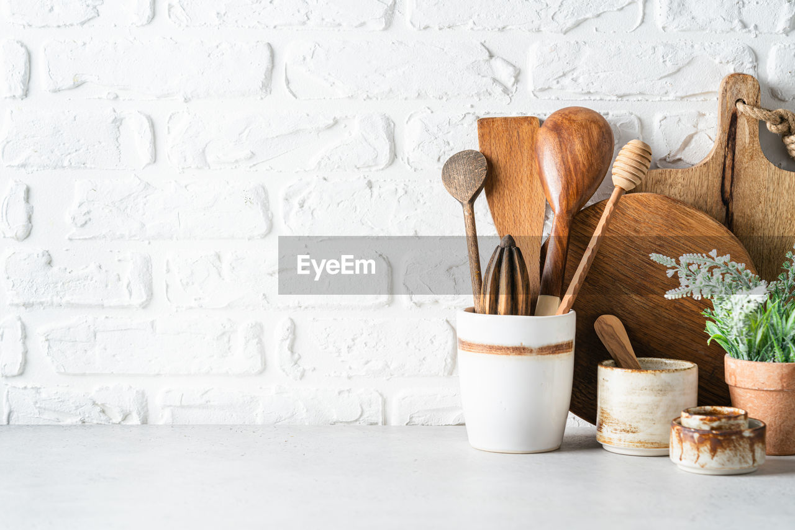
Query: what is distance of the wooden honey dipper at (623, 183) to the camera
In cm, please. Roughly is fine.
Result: Around 100 cm.
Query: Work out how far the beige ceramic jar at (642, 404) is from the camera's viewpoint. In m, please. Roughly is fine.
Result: Somewhere near 0.98 m.
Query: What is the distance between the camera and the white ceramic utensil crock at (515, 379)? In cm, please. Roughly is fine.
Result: Maybe 98 cm.
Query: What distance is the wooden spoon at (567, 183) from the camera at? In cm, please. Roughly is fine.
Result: Approximately 104 cm.
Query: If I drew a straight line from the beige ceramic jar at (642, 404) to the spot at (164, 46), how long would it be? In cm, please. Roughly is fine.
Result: Estimated: 63 cm.
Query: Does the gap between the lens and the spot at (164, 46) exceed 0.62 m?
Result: Yep
